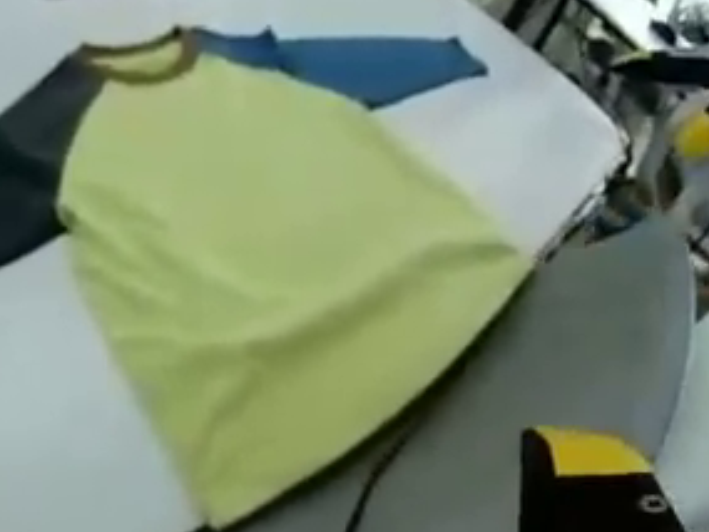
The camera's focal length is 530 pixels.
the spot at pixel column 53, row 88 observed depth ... 407 mm
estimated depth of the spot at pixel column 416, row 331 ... 413 mm
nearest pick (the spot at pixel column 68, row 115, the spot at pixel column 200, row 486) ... the spot at pixel column 200, row 486
